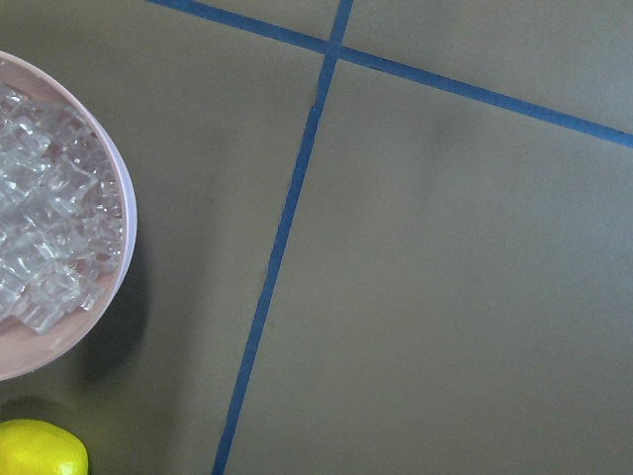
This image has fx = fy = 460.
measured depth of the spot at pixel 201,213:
367 mm.
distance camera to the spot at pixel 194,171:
363 mm.
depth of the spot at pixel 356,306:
382 mm.
